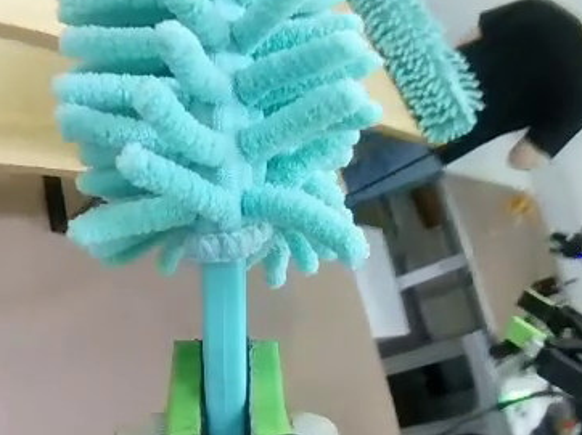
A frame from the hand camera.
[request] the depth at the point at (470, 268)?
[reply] That's 66.4 inches.
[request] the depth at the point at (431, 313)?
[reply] That's 84.4 inches.
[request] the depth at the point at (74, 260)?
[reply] That's 29.1 inches.
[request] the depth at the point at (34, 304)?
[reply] That's 26.0 inches.
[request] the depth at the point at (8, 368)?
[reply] That's 23.4 inches.
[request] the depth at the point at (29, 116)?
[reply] That's 22.8 inches.
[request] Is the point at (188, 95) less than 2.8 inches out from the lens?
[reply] no
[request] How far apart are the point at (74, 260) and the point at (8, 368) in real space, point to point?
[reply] About 7.4 inches.
